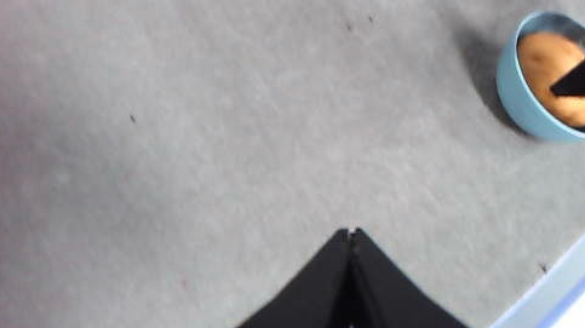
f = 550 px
> How far is the blue bowl @ (527, 111) from where the fingertips are in meters?
0.370
> left/right distance from the fingertips to the potato @ (549, 56)
I need it in meters.
right by 0.173
> How far ahead of your fingertips is the potato @ (549, 56), counting only the way the gripper faces in meters?
0.371
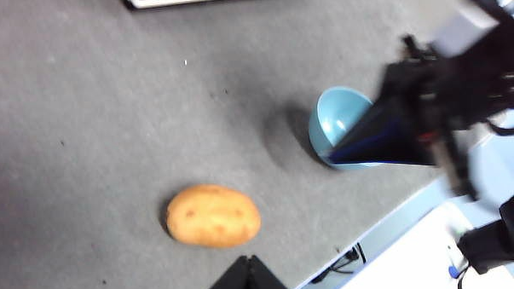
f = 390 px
> How far is the potato @ (208, 215) from where the fingertips are in meters?
0.261
